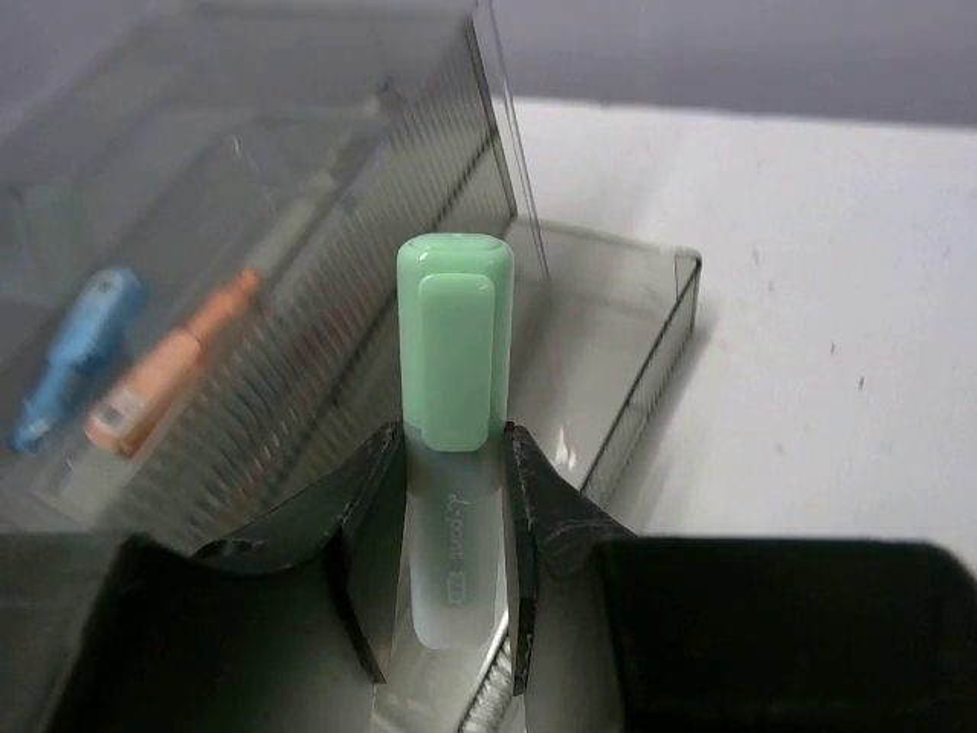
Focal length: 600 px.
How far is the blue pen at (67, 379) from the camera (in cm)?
24.1
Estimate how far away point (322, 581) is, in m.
0.068
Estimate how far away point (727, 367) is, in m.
0.299
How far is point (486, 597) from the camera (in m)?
0.162
